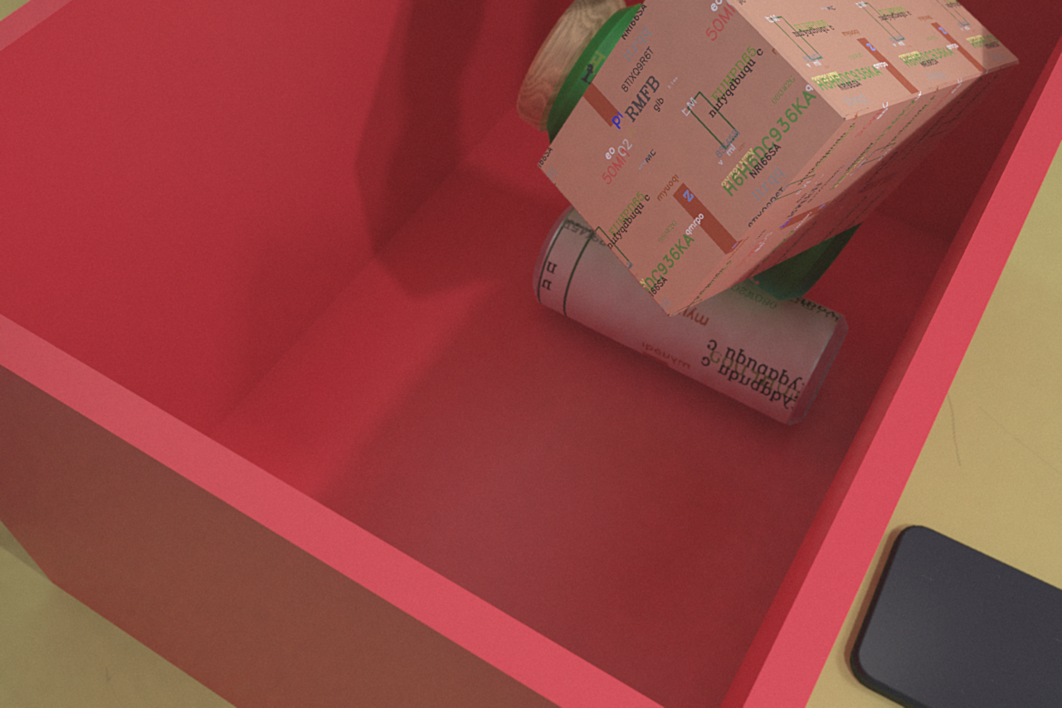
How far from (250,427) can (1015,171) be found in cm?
32.7

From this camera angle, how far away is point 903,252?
0.541 meters

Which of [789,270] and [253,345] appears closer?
[789,270]

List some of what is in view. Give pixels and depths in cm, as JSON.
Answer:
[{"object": "box", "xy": [761, 128], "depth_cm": 27.1}]

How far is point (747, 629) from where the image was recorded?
42.4 cm

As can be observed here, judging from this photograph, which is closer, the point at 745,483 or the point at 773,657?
the point at 773,657

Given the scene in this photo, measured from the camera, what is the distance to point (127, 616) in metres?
0.386

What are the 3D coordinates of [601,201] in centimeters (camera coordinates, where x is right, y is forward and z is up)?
(2.0, 31.0, 4.4)

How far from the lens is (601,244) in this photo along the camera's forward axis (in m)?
0.470

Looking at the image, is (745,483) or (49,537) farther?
(745,483)

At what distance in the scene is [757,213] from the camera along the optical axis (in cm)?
27.8

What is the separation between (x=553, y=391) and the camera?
0.487m

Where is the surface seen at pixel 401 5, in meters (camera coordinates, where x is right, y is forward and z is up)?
(-0.054, 0.448, 0.146)

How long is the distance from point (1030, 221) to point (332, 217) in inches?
14.13

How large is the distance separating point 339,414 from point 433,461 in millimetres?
48

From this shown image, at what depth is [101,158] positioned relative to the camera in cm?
33.5

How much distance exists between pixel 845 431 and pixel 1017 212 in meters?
0.230

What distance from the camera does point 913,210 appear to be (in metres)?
0.543
